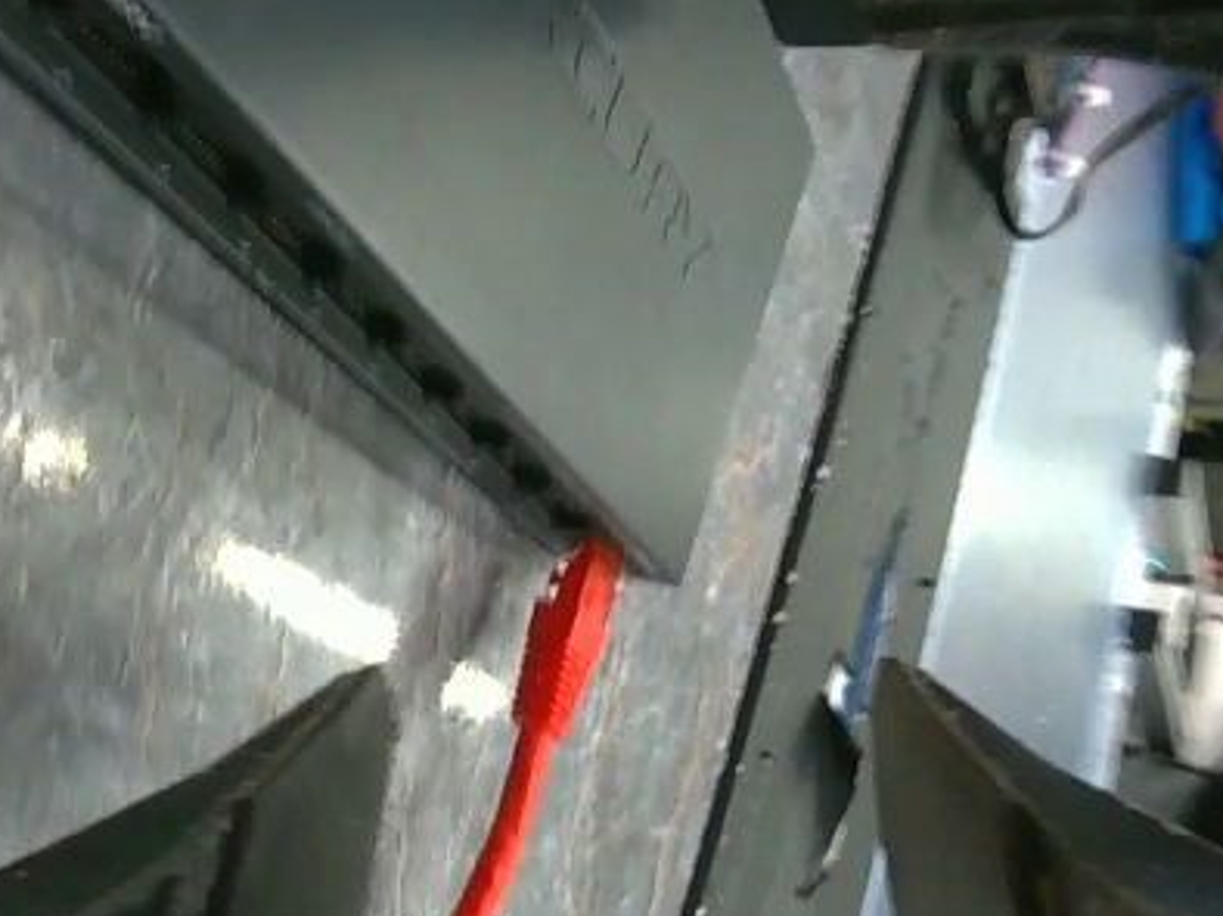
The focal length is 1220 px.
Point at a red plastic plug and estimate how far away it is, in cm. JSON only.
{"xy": [572, 616], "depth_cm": 20.6}
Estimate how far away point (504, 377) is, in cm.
16.3
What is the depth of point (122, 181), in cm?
14.5
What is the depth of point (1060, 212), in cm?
50.6
